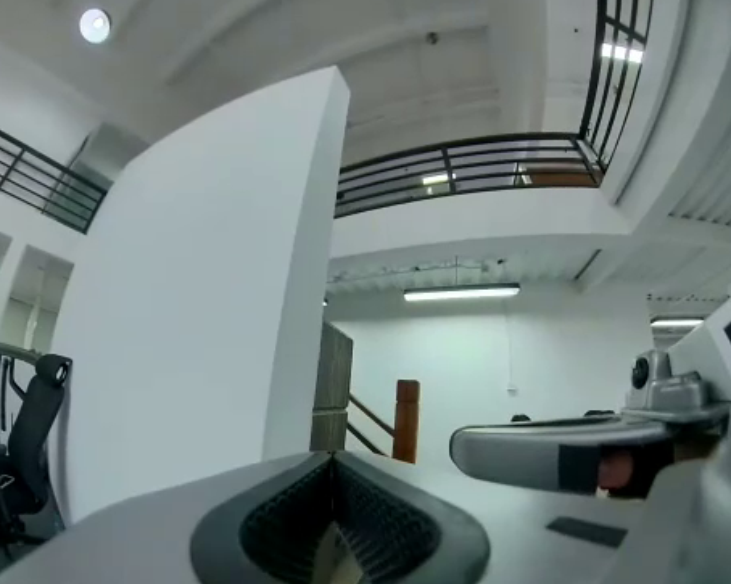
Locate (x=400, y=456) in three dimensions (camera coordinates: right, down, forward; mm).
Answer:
(258, 1072, 1387)

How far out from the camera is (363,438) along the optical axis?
1.55 metres

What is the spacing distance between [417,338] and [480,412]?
45.11 inches

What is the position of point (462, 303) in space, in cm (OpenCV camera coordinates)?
(121.5, 11.9, 299.0)

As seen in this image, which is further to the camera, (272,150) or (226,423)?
(272,150)

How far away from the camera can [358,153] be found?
16.942 ft

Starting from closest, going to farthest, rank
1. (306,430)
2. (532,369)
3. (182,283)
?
(306,430)
(182,283)
(532,369)

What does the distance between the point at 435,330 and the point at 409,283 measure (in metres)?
0.67

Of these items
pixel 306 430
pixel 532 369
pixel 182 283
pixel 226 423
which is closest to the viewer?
pixel 226 423

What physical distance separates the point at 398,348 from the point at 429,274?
987 millimetres

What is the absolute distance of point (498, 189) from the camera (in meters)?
1.98

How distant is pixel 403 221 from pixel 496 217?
0.77 m

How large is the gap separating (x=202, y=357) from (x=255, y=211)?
0.27m

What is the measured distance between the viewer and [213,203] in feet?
1.60

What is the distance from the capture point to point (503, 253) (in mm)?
2019

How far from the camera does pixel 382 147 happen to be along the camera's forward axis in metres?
4.98

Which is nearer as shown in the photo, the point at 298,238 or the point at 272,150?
the point at 298,238

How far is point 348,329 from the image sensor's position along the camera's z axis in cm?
335.1

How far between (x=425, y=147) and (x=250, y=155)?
2591mm

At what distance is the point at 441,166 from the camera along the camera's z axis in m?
2.43

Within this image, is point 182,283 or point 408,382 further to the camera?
point 408,382

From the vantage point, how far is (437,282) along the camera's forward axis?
302.2 cm

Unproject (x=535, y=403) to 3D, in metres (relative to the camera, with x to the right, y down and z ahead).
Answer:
(1.922, 1.144, 2.279)
